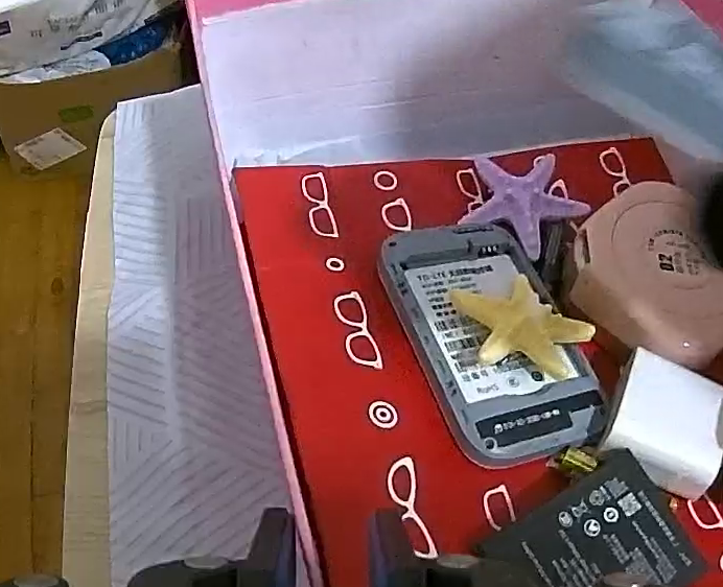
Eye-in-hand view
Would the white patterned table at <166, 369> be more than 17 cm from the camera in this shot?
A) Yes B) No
A) Yes
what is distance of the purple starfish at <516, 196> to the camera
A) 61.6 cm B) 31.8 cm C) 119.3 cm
B) 31.8 cm
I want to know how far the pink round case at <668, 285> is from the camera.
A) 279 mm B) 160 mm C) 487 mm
A) 279 mm
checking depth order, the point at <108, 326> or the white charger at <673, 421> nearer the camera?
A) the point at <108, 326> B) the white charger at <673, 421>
B) the white charger at <673, 421>
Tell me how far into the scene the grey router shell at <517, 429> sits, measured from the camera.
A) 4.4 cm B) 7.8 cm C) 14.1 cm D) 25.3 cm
D) 25.3 cm
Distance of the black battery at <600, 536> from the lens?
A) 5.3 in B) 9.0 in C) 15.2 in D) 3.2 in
B) 9.0 in
